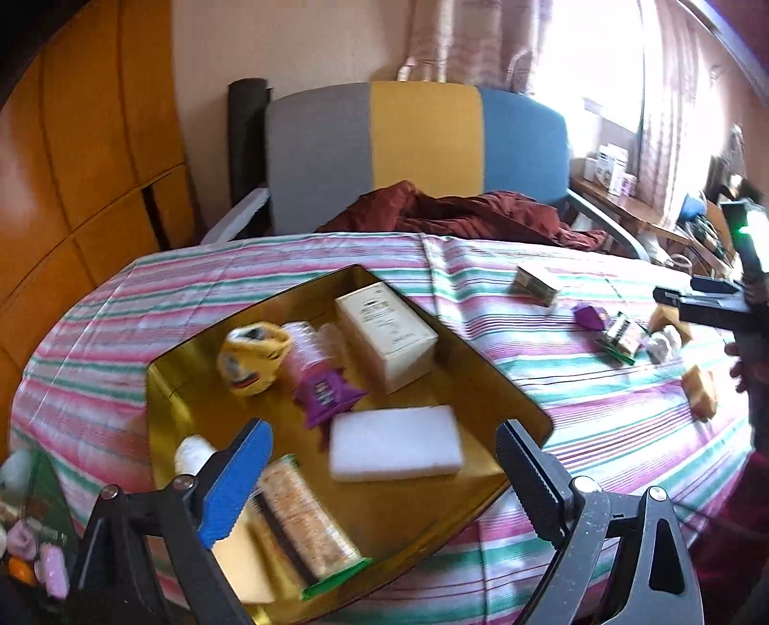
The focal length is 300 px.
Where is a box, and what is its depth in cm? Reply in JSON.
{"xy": [393, 343], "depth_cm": 25.1}
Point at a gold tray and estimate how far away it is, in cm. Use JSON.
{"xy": [399, 521], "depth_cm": 19.0}
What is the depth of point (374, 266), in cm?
44.0
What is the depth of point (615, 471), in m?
0.192
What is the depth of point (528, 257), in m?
0.471
